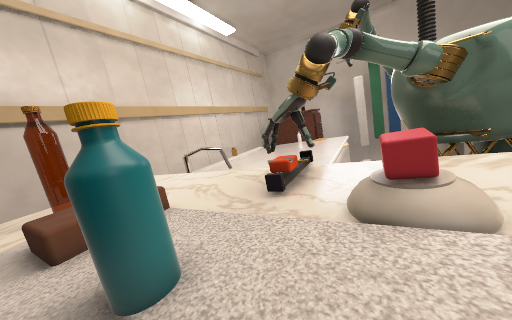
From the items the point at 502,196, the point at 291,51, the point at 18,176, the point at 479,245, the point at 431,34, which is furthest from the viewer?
the point at 291,51

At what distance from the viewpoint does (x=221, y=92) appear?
2.784 m

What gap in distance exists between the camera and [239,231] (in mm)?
248

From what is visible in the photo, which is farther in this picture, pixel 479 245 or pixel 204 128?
pixel 204 128

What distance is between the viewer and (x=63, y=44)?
134.7 cm

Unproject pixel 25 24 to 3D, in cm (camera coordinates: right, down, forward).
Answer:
(-146.5, -86.1, 120.1)

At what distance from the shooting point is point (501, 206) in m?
0.213

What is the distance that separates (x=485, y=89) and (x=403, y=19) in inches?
140.00

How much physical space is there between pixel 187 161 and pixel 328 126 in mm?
3054

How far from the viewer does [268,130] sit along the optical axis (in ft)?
1.469

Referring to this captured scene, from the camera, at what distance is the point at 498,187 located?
0.252 metres

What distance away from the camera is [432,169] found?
208mm

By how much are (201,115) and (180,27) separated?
1.037 meters

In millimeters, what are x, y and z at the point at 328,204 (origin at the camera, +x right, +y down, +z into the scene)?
(114, 70, 297)

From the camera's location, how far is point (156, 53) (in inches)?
76.84

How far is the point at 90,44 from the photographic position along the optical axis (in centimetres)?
148.1

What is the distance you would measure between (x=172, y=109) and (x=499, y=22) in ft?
7.039

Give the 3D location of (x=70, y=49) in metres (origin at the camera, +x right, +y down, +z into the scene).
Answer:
(-1.352, -0.805, 1.377)

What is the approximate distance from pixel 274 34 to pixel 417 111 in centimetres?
332.1

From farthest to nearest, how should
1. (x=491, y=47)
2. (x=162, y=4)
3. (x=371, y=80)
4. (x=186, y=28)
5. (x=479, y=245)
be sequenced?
(x=371, y=80) > (x=186, y=28) > (x=162, y=4) > (x=491, y=47) > (x=479, y=245)

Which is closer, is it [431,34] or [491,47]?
[491,47]

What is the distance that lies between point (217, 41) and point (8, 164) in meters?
2.610

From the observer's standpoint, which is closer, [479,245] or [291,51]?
[479,245]
